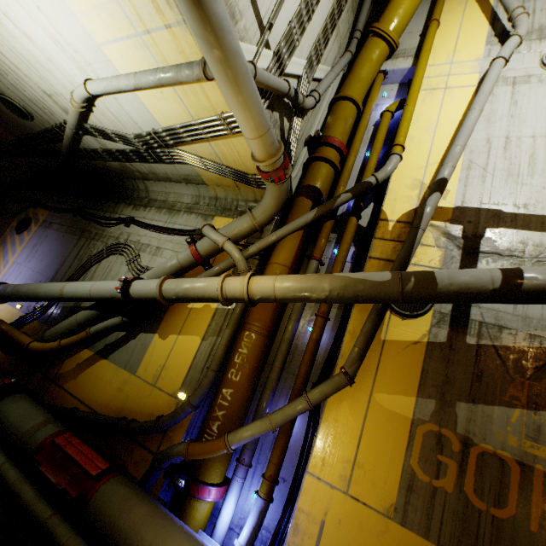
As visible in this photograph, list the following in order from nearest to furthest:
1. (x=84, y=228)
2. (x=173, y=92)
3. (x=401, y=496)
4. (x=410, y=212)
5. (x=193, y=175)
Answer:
(x=401, y=496)
(x=173, y=92)
(x=410, y=212)
(x=193, y=175)
(x=84, y=228)

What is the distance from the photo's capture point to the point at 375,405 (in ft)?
14.9

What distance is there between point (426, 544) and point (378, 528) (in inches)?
23.7

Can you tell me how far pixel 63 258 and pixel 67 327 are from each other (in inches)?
148

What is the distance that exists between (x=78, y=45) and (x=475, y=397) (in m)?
8.88

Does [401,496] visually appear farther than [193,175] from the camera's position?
No

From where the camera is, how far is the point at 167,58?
14.6ft

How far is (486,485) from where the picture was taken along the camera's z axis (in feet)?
12.2

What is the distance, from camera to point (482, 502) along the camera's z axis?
3.67m

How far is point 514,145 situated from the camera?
5.61 meters

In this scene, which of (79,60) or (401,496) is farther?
(79,60)

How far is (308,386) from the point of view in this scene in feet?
17.8

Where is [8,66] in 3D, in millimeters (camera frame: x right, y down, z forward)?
(-5894, -4618, 6094)

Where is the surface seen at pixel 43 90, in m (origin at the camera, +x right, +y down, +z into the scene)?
(-5.42, -4.31, 6.46)

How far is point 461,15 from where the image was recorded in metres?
7.72

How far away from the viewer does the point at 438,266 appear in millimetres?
5117

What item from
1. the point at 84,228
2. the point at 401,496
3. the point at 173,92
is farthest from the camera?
the point at 84,228

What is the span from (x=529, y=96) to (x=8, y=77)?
468 inches

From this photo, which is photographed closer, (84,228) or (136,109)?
(136,109)

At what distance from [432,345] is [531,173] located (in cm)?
393

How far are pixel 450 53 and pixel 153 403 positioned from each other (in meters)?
11.4

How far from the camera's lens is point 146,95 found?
213 inches

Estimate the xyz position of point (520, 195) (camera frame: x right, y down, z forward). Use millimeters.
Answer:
(4681, -1458, 5156)
